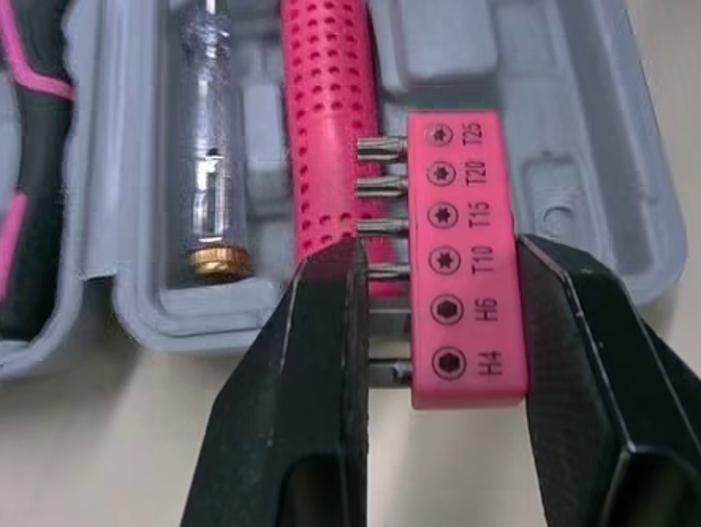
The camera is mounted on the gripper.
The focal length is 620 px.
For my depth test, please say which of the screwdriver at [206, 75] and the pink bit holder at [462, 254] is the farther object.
The screwdriver
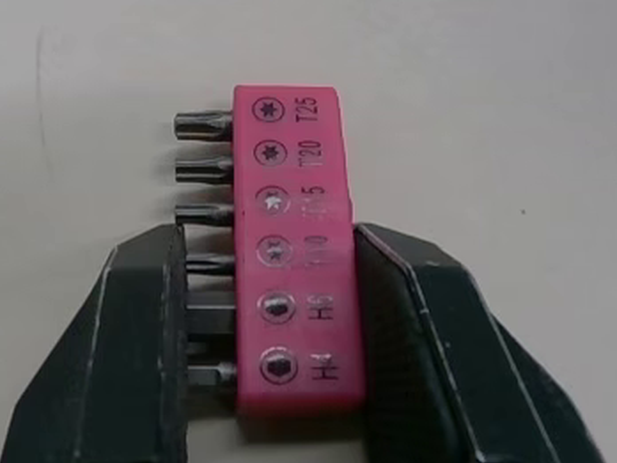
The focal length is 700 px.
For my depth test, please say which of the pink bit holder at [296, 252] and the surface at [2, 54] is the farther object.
The surface at [2, 54]
